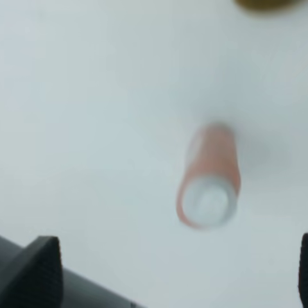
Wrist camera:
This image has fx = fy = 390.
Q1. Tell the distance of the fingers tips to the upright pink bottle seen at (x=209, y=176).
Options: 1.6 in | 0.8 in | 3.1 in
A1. 3.1 in

